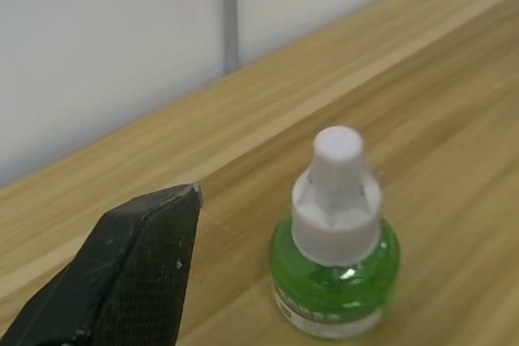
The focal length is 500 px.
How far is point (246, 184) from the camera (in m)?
0.215
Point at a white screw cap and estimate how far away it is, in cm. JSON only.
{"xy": [336, 195], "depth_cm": 13.6}
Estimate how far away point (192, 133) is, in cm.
23.8
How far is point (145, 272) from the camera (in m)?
0.073
